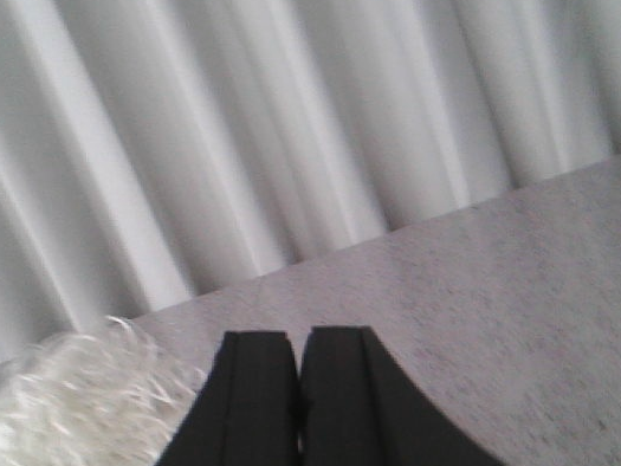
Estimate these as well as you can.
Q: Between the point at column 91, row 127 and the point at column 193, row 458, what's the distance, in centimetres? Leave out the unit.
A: 68.5
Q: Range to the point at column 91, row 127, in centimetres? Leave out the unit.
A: 69.3
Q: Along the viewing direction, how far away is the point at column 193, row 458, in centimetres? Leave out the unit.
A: 7.4
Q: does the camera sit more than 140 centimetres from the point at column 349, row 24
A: no
